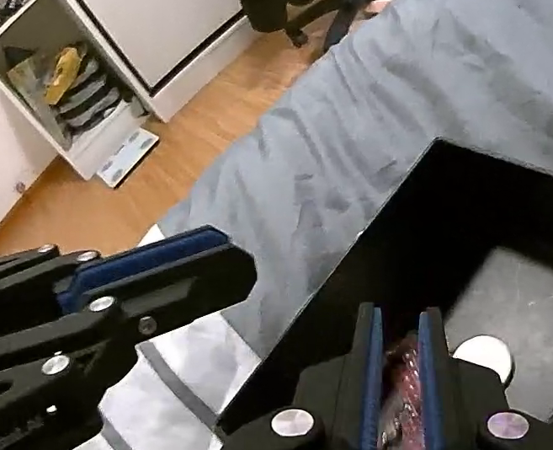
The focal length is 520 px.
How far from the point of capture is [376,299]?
24.5 cm

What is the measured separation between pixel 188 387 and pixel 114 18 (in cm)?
184.8

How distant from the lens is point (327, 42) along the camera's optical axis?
1.487 m

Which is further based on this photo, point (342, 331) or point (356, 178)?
point (356, 178)

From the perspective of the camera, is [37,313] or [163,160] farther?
[163,160]

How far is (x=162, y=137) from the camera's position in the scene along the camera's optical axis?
196.2cm

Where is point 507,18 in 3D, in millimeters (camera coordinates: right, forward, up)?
(142, 286, 132)

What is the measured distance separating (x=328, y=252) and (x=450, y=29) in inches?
6.43

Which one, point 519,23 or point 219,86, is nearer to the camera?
point 519,23

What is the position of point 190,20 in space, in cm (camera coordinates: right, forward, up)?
(-37.6, 197.2, 80.4)

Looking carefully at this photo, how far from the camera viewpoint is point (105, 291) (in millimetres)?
143

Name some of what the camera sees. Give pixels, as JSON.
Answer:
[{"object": "red bracelet", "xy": [403, 397]}]

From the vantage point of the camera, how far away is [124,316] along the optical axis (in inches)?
5.31

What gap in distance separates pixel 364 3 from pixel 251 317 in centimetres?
151.2

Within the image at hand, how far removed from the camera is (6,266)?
0.564 ft

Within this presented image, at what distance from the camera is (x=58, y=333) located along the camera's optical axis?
0.401 ft

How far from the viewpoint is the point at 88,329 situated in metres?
0.124

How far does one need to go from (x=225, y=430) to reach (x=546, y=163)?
20.9 centimetres
